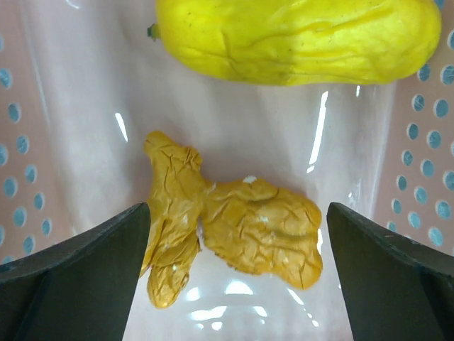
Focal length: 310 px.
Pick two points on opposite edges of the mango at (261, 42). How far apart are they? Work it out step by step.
True size ≈ 11.5 cm
Edge pixels: (163, 42), (438, 42)
Apparent size = 438 - 163 = 275 px
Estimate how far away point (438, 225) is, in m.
0.145
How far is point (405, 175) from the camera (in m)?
0.167
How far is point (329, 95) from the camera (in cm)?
17.0
